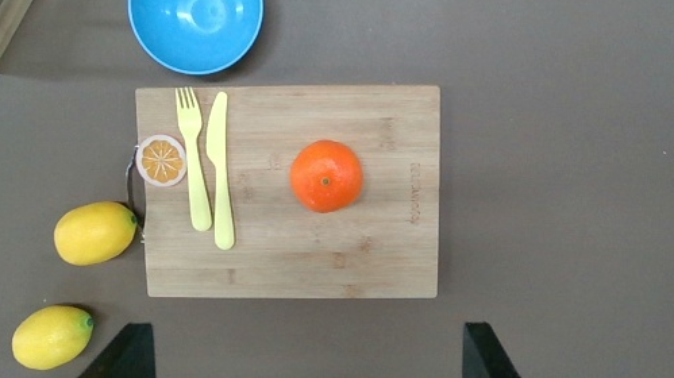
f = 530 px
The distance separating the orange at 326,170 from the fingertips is 0.35 meters.
